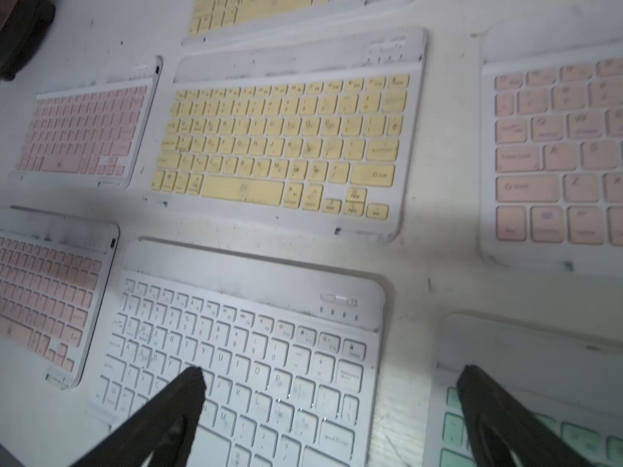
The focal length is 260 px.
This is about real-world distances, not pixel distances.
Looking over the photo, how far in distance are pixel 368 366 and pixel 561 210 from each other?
142mm

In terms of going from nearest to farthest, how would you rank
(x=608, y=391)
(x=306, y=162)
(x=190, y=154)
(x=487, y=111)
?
(x=608, y=391) → (x=487, y=111) → (x=306, y=162) → (x=190, y=154)

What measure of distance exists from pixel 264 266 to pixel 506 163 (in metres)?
0.181

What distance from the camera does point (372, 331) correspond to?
6.70 inches

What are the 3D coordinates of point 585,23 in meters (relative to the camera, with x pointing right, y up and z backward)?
(0.172, 0.123, -0.149)

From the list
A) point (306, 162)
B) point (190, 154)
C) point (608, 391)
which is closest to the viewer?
point (608, 391)

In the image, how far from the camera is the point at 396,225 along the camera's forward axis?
17.5cm

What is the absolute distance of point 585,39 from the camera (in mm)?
148

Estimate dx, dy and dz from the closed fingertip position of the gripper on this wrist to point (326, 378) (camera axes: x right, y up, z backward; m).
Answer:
(0.002, -0.042, -0.084)

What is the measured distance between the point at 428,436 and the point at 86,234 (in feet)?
1.180

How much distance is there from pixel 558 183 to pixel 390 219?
9.7 centimetres

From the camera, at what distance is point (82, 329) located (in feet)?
0.911

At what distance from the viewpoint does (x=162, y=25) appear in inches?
12.79

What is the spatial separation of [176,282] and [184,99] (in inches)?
6.95

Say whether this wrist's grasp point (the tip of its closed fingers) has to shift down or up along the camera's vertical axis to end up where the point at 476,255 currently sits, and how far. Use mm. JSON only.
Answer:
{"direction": "up", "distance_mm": 37}

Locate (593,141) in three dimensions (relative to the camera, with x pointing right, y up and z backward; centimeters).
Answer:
(16.2, 5.0, -13.7)

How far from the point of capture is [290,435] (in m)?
0.182

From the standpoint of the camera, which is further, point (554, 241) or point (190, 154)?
point (190, 154)

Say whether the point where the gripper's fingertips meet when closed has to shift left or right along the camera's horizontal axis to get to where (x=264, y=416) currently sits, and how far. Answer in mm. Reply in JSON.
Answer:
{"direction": "left", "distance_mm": 41}

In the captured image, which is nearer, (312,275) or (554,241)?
(554,241)

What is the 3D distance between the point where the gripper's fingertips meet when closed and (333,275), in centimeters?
9.7

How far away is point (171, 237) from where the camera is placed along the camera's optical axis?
0.855 ft

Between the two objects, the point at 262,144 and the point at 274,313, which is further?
the point at 262,144

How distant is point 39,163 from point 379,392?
19.09 inches

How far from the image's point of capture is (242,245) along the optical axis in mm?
229

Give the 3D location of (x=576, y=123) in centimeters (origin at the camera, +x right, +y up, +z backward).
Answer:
(15.6, 6.0, -14.2)

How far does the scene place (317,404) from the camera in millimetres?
178
